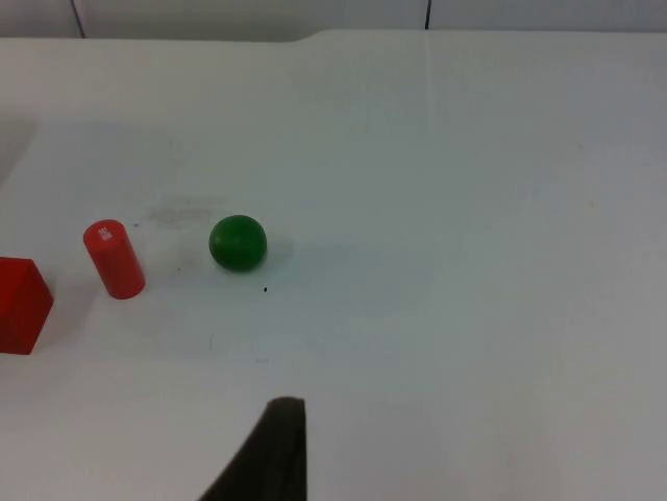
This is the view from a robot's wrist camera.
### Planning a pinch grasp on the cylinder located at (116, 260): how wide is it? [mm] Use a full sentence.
The real width of the cylinder located at (116, 260) is roughly 27 millimeters.

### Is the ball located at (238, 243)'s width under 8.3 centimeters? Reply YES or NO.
YES

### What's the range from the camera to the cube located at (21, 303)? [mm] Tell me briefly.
The cube located at (21, 303) sits 433 millimeters from the camera.

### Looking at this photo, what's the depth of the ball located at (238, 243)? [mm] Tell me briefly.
The ball located at (238, 243) sits 475 millimeters from the camera.

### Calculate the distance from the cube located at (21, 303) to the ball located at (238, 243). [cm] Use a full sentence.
A straight line from the cube located at (21, 303) to the ball located at (238, 243) would be 15 centimeters long.

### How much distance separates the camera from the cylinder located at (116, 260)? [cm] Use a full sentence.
The estimated depth of the cylinder located at (116, 260) from the camera is 45 centimeters.

